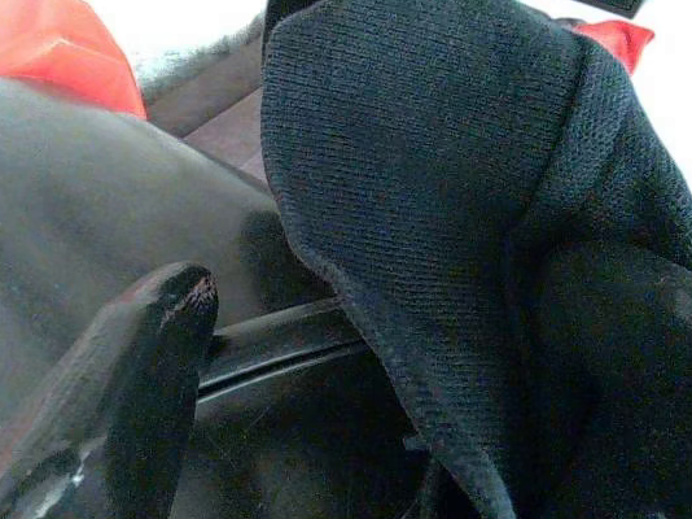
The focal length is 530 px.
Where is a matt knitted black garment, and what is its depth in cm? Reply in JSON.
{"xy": [450, 136], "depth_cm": 9.9}
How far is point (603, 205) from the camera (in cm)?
9.3
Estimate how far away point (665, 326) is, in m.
0.069
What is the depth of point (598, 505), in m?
0.078
